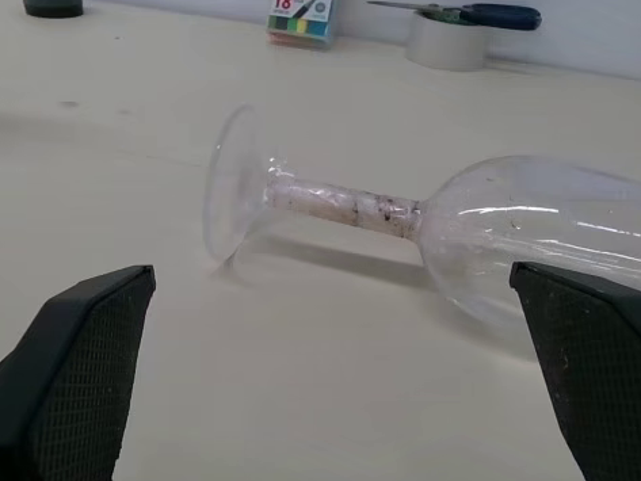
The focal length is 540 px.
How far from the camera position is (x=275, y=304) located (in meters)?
0.225

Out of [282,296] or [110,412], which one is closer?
[110,412]

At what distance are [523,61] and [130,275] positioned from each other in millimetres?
620

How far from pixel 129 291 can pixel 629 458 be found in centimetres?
7.6

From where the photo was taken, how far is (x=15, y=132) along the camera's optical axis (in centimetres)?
32.5

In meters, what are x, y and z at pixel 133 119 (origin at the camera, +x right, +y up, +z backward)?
(-0.130, 0.084, -0.359)

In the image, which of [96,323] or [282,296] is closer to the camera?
[96,323]

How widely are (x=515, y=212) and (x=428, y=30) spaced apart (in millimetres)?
393

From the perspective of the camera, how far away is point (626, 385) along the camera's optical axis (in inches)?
2.92

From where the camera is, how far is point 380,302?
233mm

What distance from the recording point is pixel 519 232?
0.211 meters

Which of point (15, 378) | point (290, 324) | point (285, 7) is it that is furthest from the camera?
point (285, 7)

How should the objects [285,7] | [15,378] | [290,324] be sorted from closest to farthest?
[15,378], [290,324], [285,7]

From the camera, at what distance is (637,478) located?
0.072 metres

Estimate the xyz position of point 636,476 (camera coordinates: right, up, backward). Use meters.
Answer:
(0.041, -0.031, -0.072)

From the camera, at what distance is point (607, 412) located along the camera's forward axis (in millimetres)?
78

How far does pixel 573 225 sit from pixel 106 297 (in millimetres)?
177

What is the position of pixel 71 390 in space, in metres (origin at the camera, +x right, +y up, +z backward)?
(-0.031, -0.019, -0.064)

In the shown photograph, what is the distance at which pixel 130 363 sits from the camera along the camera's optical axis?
0.286 feet

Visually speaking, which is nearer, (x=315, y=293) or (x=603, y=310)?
(x=603, y=310)

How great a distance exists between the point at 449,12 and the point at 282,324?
47.1 cm

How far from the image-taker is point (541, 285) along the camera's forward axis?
0.097m

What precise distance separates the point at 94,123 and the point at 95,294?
31.0 centimetres
